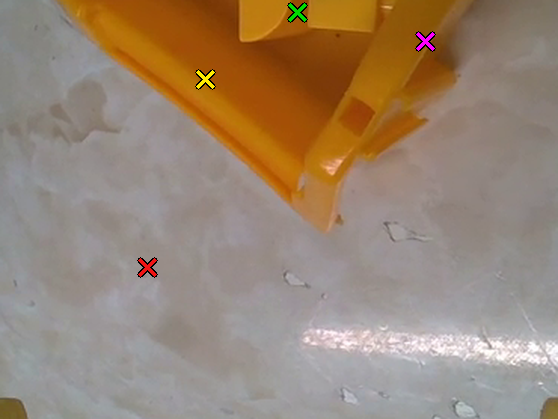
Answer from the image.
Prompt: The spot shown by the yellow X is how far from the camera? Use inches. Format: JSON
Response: {"result_in": 7.5}

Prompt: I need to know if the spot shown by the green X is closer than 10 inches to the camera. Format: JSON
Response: {"result": true}

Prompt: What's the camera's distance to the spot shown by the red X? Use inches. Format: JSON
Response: {"result_in": 11.3}

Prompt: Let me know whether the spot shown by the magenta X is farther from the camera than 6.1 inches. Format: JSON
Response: {"result": false}

